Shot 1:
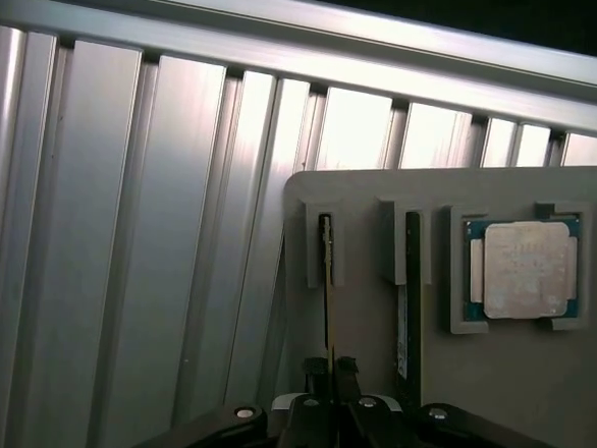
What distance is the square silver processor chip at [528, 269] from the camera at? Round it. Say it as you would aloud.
Seven inches

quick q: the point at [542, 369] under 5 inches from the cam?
No

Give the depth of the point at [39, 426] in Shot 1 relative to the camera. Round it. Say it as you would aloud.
Eight inches

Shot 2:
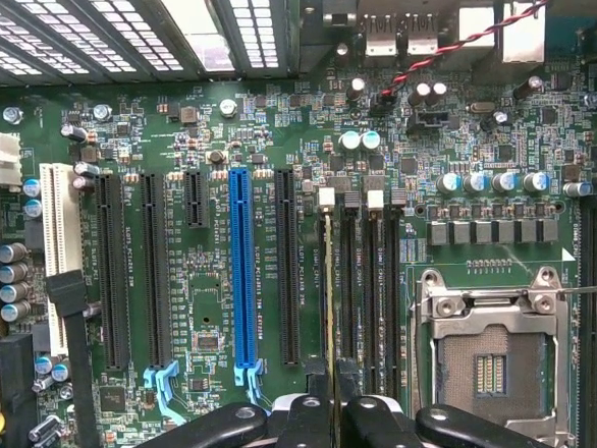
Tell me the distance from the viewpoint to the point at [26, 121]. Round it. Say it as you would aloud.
Seven inches

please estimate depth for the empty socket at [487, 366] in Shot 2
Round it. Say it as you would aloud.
Seven inches

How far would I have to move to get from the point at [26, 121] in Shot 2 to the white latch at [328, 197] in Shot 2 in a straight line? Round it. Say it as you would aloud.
Six inches

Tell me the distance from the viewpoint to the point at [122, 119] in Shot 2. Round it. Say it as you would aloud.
Seven inches

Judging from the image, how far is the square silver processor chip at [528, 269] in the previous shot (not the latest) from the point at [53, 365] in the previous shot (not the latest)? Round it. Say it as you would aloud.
Nine inches

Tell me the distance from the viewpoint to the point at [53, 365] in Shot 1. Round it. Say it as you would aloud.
Eight inches

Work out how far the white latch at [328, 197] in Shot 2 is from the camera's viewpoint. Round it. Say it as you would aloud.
Seven inches

